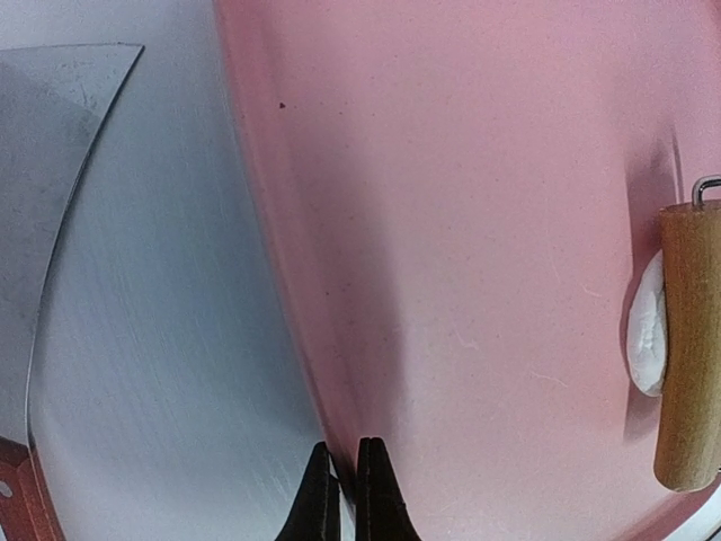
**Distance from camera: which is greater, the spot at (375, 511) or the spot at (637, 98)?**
Between the spot at (375, 511) and the spot at (637, 98), the more distant from the lens is the spot at (637, 98).

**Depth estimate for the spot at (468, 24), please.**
In this image, the depth of the spot at (468, 24) is roughly 9.4 cm.

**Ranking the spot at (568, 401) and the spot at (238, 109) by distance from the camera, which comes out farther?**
When the spot at (568, 401) and the spot at (238, 109) are compared by camera distance, the farther is the spot at (568, 401).

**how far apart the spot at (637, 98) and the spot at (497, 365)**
distance from the spot at (637, 98) to the spot at (497, 365) is roughly 11.1 cm

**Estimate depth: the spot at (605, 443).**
Along the camera's viewing axis, the spot at (605, 443) is 12.4 cm out.

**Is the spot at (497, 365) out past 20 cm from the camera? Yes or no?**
no

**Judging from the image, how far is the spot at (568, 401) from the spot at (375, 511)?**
Measured point to point, the spot at (568, 401) and the spot at (375, 511) are 9.0 cm apart.

